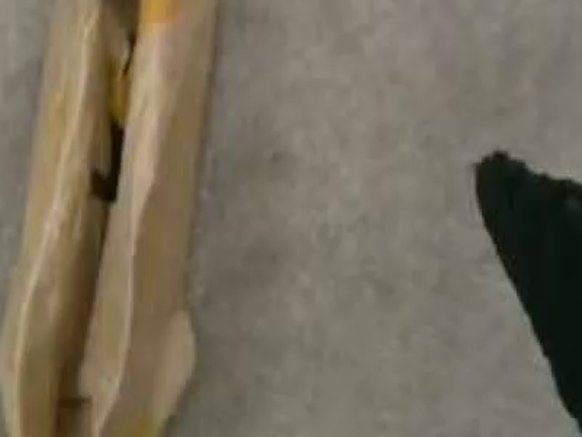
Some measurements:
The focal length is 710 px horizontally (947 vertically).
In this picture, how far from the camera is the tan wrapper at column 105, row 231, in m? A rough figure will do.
0.25 m
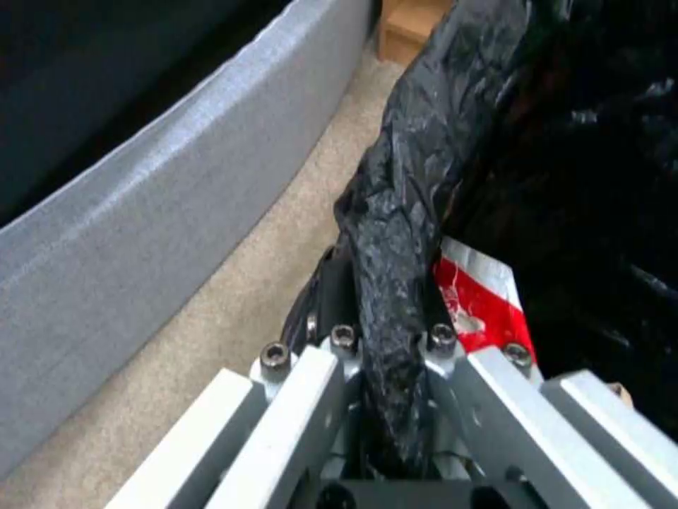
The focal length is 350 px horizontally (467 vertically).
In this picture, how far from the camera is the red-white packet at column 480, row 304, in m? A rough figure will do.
0.22 m
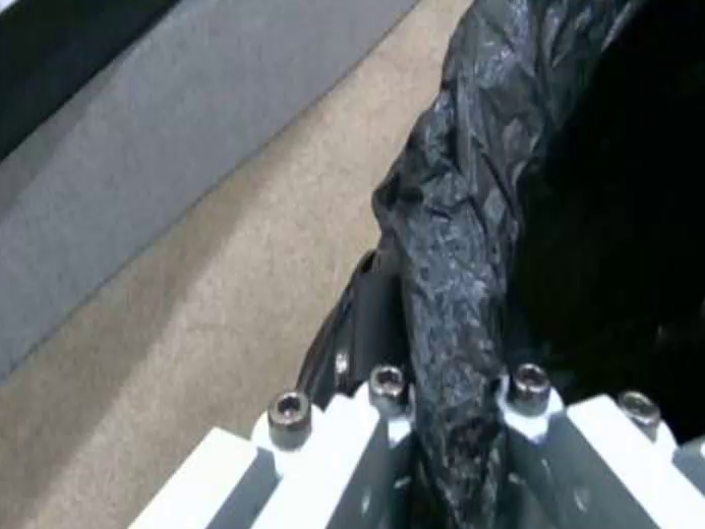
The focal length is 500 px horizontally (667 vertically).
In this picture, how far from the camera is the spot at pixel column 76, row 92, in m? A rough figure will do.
0.39 m
